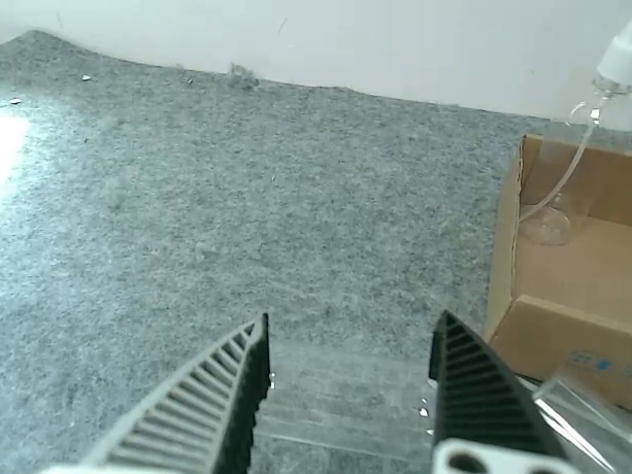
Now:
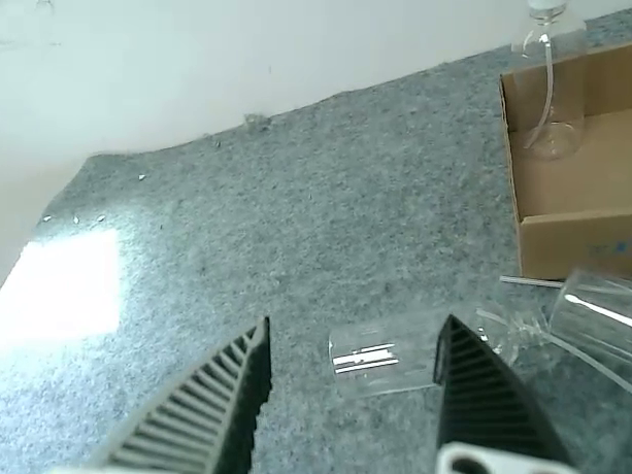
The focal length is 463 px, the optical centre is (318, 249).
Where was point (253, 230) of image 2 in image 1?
[194, 187]
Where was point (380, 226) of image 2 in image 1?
[341, 240]
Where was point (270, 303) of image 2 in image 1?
[184, 277]
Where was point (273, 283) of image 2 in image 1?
[196, 256]
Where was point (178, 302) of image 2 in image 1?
[70, 233]
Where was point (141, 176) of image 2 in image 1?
[86, 77]
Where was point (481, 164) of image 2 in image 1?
[467, 219]
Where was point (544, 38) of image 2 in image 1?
[595, 114]
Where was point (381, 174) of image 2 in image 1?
[360, 187]
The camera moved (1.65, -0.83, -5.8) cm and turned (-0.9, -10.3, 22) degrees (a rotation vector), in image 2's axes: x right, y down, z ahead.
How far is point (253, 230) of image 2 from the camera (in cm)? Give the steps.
Match in image 1: (194, 187)
Lens distortion: small
Corrected for the turn = (194, 187) rotated by (0.9, 10.3, -22) degrees = (263, 216)
Parallax in y = 216 - 230 = -14 px
Pixels from centre = 216 - 249 = -33 px
Depth = (focal length * move down - pixels from centre * move ahead) / parallax = (463 * (-0.83) - (-33) * (-5.8)) / (-14) = (-384.29 - 191.4) / (-14) = -575.69 / (-14) = 41.1 cm
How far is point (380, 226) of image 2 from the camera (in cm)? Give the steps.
Match in image 1: (341, 240)
Lens distortion: small
Corrected for the turn = (341, 240) rotated by (0.9, 10.3, -22) degrees = (417, 208)
Parallax in x = 417 - 380 = 37 px
Pixels from centre = 417 - 318 = 99 px
Depth = (focal length * move right - pixels from centre * move ahead) / parallax = (463 * 1.65 - 99 * (-5.8)) / 37 = (763.95 - (-574.2)) / 37 = 1338.15 / 37 = 36.2 cm
